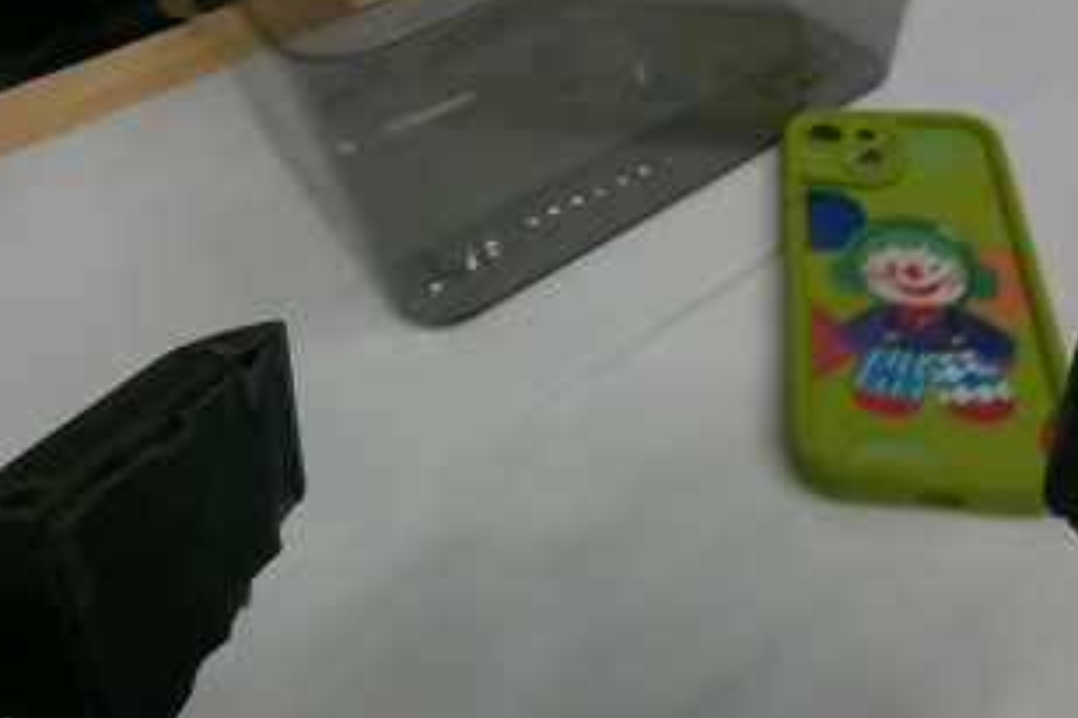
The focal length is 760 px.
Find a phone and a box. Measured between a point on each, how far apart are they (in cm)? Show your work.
Phone: at (911, 309), depth: about 22.3 cm
Box: at (561, 78), depth: about 20.4 cm
Difference in the image plane: about 11.9 cm
Depth difference = 22.3 - 20.4 = 1.9 cm
Total distance = sqrt(difference in the image plane^2 + depth difference^2) = sqrt(11.9^2 + 1.9^2) = 12.1 cm
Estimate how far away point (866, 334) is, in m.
0.22
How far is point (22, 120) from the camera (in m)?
0.35
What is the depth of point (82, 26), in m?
1.46
